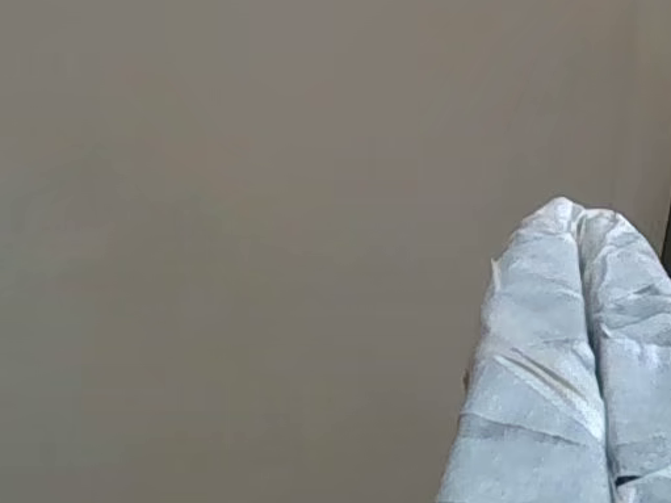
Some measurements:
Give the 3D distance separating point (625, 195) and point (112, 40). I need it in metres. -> 0.355m
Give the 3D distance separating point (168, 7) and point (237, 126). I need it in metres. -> 0.058m
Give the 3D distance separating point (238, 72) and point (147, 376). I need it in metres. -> 0.149m
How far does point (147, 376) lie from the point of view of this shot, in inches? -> 16.4in
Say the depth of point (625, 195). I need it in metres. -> 0.553m
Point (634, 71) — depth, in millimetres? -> 488mm
